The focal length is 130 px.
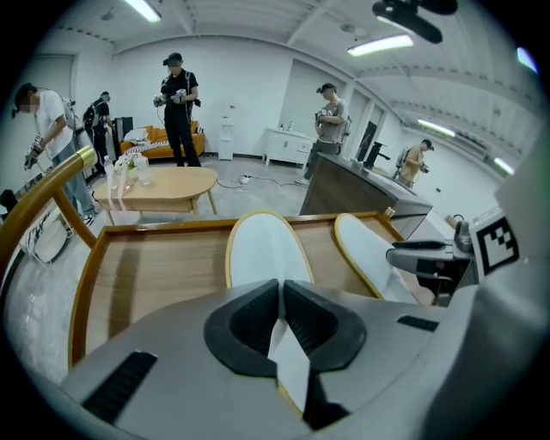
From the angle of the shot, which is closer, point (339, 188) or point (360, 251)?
point (360, 251)

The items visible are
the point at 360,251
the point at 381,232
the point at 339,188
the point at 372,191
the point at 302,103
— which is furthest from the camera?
the point at 302,103

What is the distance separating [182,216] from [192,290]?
4.166 ft

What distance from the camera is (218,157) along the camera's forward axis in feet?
7.965

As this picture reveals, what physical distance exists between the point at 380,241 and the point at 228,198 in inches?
58.66

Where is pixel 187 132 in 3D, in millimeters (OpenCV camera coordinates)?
(-1093, -1027, 1205)

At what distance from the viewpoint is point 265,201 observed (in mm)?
1541

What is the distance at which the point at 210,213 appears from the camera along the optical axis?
117.6cm

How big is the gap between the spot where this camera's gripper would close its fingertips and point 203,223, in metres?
0.150

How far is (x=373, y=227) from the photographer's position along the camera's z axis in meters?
0.300

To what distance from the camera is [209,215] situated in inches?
45.39

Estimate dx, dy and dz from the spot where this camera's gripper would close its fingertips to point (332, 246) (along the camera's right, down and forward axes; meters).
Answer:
(0.091, -0.001, 0.120)

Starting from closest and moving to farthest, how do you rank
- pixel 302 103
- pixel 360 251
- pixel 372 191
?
pixel 360 251 < pixel 372 191 < pixel 302 103

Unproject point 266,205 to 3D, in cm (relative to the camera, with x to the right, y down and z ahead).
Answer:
(-13.8, -14.2, 147.9)

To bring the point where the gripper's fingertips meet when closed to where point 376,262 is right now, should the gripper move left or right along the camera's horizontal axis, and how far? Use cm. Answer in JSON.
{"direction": "right", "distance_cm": 16.4}

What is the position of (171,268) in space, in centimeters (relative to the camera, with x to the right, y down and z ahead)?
(-14.1, 6.6, 13.5)

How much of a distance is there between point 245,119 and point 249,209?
219.3 centimetres

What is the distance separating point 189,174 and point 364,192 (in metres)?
1.024

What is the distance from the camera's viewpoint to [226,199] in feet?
4.618

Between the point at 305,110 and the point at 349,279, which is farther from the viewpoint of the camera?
the point at 305,110

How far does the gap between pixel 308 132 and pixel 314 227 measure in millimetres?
3436

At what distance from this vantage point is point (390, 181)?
700mm

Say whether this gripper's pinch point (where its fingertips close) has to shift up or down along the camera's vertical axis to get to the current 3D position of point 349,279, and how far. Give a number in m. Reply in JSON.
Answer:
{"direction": "down", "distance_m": 0.047}

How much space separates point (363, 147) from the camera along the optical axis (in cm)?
347.0

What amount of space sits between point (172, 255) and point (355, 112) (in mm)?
4528

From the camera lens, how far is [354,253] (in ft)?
0.698
